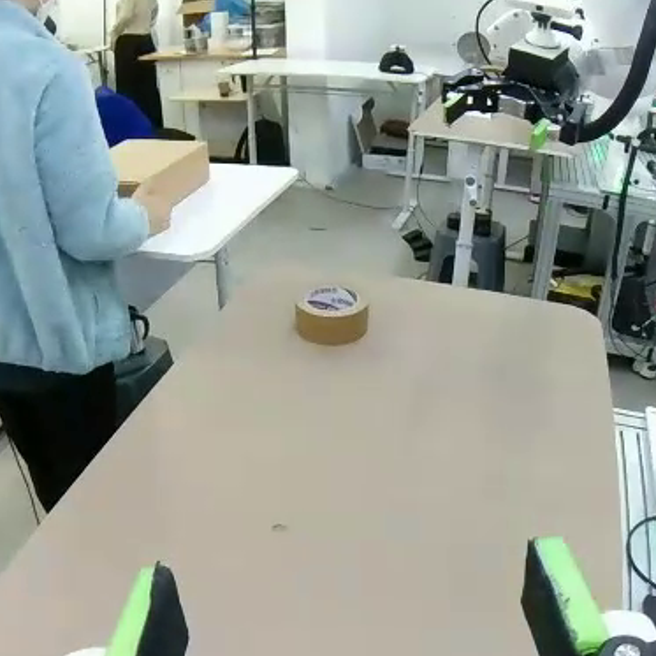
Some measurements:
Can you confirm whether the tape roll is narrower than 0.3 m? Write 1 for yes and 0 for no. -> 1
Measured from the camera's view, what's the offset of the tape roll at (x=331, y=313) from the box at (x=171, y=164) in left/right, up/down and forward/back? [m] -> right: 0.342; down: 0.395; back: 0.451
